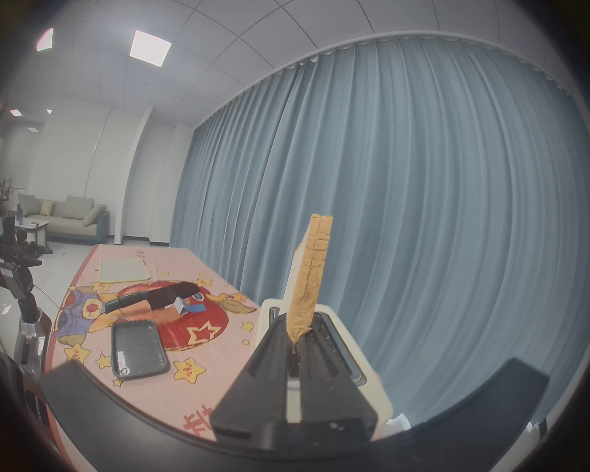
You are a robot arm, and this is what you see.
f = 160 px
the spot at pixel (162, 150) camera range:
257.1 centimeters
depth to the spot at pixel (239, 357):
27.3 centimeters
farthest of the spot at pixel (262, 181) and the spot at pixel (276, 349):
the spot at pixel (262, 181)
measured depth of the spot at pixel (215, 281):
59.8 centimeters
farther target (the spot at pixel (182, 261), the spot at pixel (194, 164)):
the spot at pixel (194, 164)
